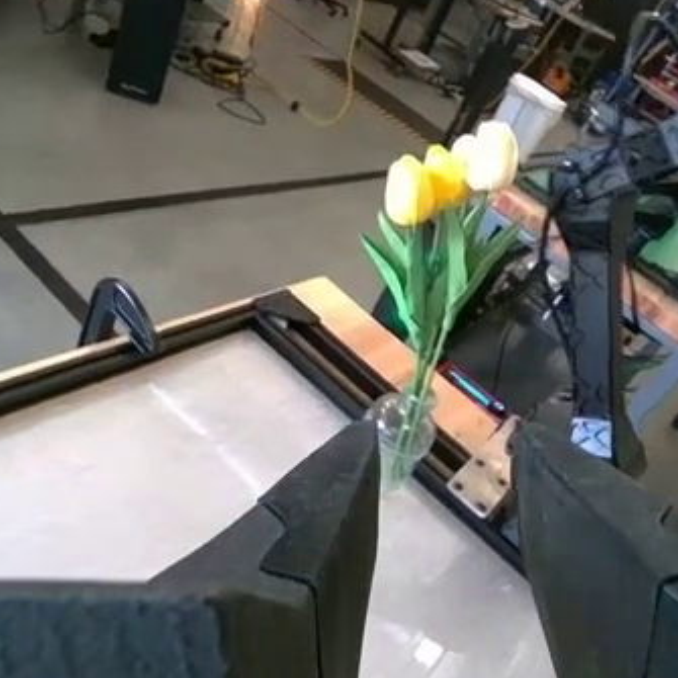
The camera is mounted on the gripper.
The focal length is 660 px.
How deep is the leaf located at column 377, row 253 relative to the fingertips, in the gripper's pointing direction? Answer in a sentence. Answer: Counting only the direction the gripper points, the leaf located at column 377, row 253 is ahead of the jaw tips by 404 millimeters.
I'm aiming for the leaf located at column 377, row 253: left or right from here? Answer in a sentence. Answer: With the gripper as reference, the leaf located at column 377, row 253 sits to the left.
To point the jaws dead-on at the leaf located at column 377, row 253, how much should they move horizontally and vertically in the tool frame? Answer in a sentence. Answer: The alignment correction needed for the leaf located at column 377, row 253 in the end effector's frame is 24 millimeters left and 54 millimeters down.
